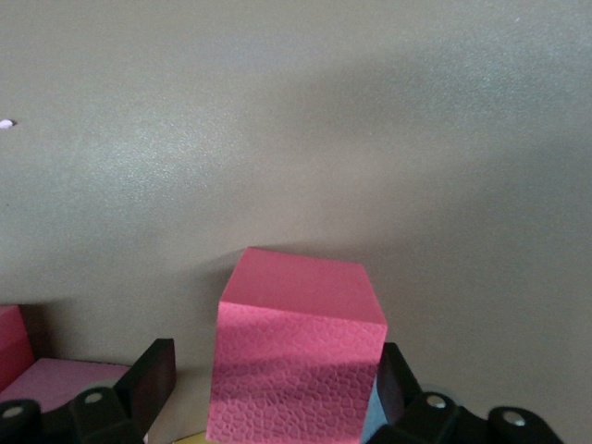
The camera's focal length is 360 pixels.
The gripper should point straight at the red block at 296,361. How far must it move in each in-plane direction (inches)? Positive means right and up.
+0.4, +0.7

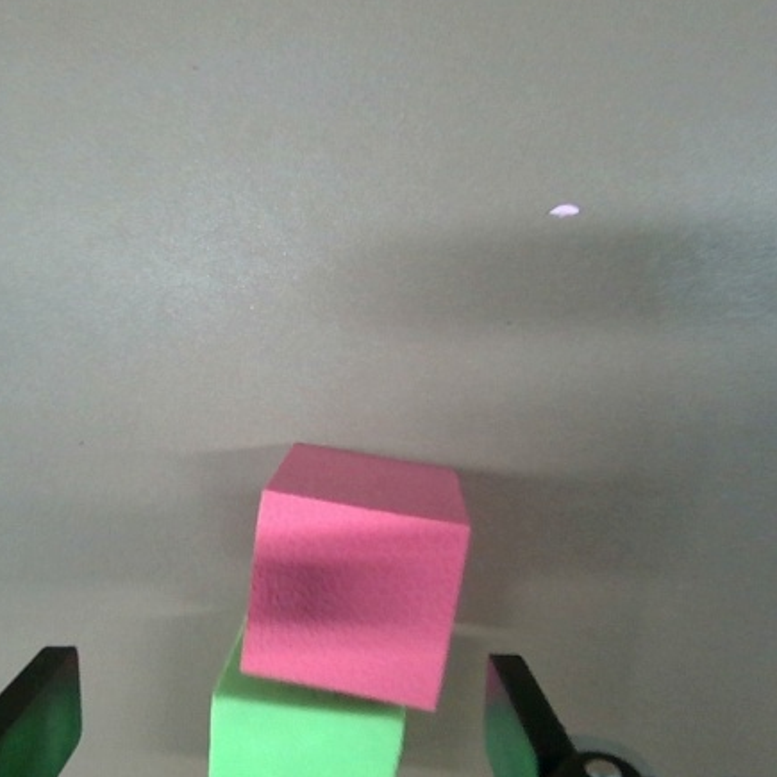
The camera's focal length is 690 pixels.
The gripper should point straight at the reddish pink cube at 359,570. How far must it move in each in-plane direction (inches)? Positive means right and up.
+0.8, +0.7

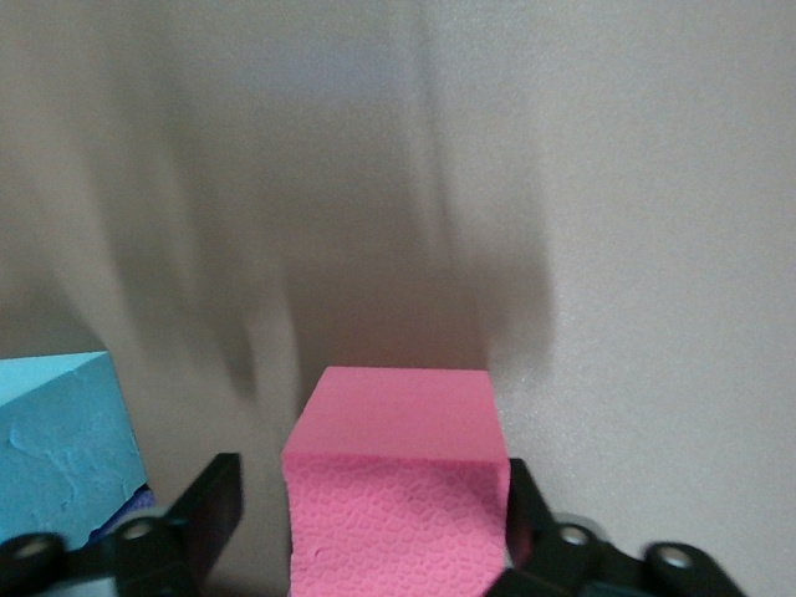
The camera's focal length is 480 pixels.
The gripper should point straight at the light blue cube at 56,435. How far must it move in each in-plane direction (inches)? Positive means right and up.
-4.1, +0.7

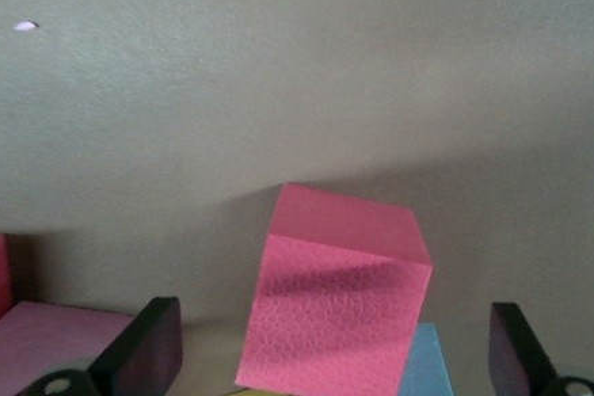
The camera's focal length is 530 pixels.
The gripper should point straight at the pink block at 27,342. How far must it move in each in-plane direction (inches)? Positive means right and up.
-5.3, -1.3

